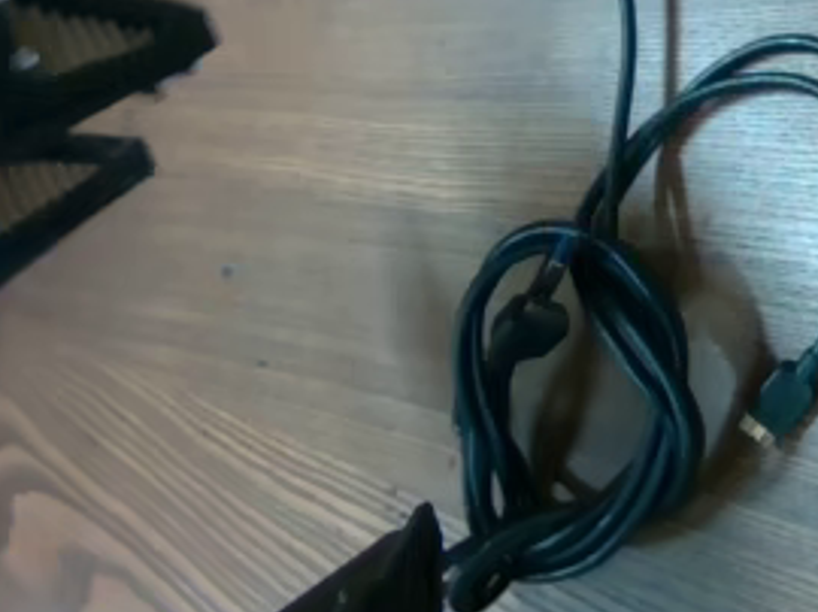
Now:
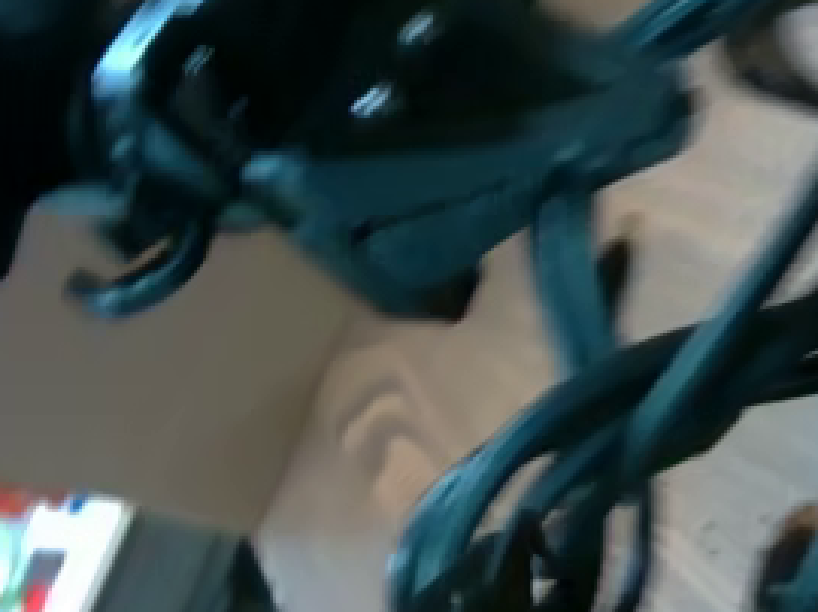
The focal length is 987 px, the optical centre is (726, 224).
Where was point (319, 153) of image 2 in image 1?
moved
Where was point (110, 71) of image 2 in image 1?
out of view
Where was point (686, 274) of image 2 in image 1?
[316, 221]
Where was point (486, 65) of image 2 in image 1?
moved
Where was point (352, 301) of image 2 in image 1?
out of view
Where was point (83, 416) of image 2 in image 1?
out of view
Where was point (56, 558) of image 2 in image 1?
out of view
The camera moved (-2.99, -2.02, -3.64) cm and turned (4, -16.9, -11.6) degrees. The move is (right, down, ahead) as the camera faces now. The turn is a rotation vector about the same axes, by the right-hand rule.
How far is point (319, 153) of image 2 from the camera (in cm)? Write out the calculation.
In image 1: it moved, so can't triangulate
Depth ≈ 19.8 cm
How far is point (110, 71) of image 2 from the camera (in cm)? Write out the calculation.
In image 1: out of view, so can't triangulate
Depth ≈ 19.0 cm
